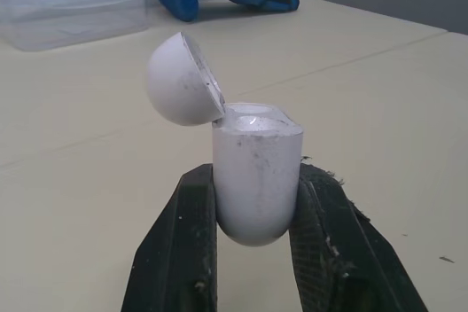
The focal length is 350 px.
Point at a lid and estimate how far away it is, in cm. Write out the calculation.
Position in the image: (183, 92)
Edge pixels: (160, 46), (200, 123)
Span in the image = sqrt((200 - 160)**2 + (123 - 46)**2) = 87 px
Real span ~ 1.9 cm
Distance from the camera = focal length * real span / span in the image = 350 * 1.9 / 87 = 7.6 cm
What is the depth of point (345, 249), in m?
0.063
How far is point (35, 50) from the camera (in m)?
0.423
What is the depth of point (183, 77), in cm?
7.2
